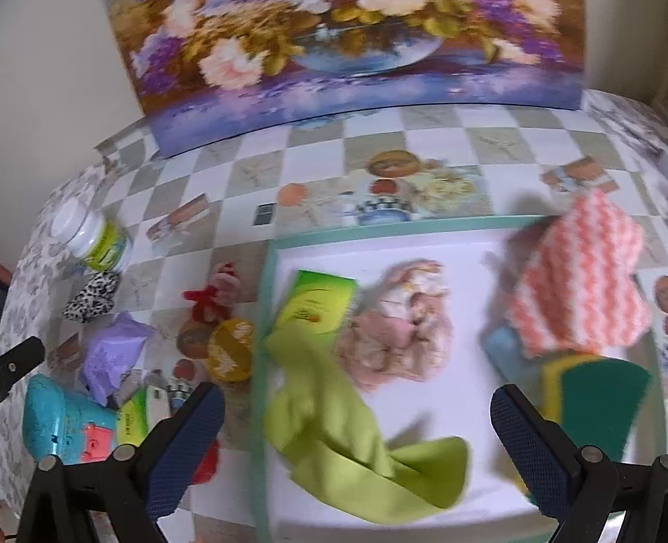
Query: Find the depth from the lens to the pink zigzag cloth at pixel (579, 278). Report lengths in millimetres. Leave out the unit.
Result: 157
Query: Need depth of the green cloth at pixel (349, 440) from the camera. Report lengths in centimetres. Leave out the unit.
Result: 17.2
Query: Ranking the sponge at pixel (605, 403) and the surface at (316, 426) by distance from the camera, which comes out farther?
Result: surface at (316, 426)
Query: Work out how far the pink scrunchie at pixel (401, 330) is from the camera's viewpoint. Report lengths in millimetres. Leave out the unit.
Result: 190
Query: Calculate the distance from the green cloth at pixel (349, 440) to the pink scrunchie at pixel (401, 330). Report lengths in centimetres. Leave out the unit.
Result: 7.4
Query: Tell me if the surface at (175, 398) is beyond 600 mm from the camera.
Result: no
